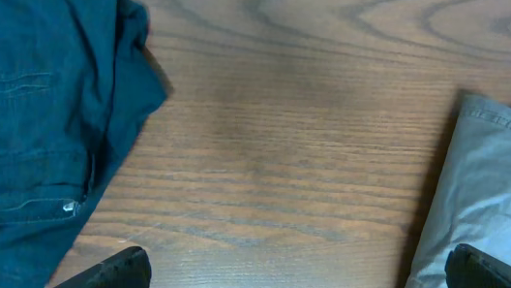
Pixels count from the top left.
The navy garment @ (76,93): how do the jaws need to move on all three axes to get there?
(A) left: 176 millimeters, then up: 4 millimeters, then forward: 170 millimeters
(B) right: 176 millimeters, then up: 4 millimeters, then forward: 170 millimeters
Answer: (A)
